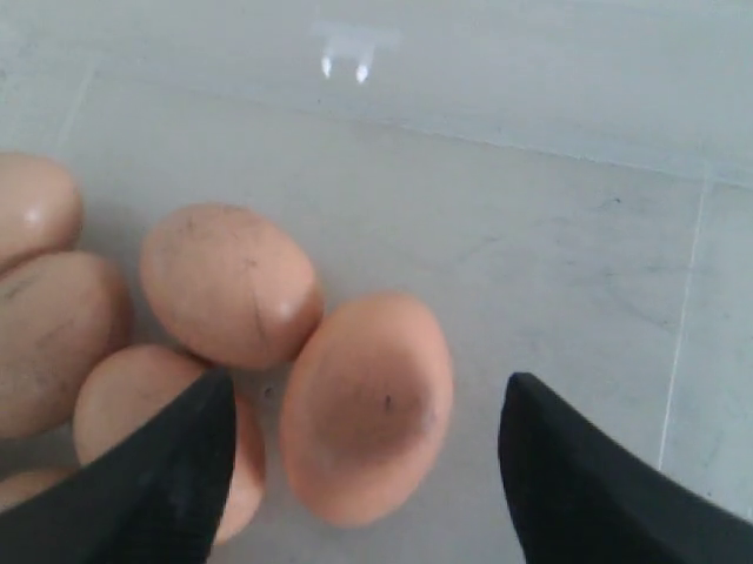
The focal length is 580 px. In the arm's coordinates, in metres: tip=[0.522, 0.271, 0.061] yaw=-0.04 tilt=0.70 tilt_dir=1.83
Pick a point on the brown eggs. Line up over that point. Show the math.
Brown eggs: pixel (367, 405)
Going straight down, the gripper lands at: (383, 414)
Offset right in the image ≈ -0.004 m
Offset up in the image ≈ 0.002 m
Image right, in the arm's axes = (cos(yaw), sin(yaw)) = (cos(-0.04), sin(-0.04)) = (0.999, -0.040)
Image up, in the arm's axes = (-sin(yaw), cos(yaw)) = (0.040, 0.999)
Move = offset right · image right + offset up · image up = -0.004 · (0.999, -0.040) + 0.002 · (0.040, 0.999) = (-0.004, 0.002) m
New position = tip + move = (0.522, 0.271) + (-0.004, 0.002) = (0.518, 0.273) m
Distance to move = √((-0.004)² + 0.002²) = 0.004 m
Lined up already (within 0.02 m)? 0.004 < 0.02, so yes
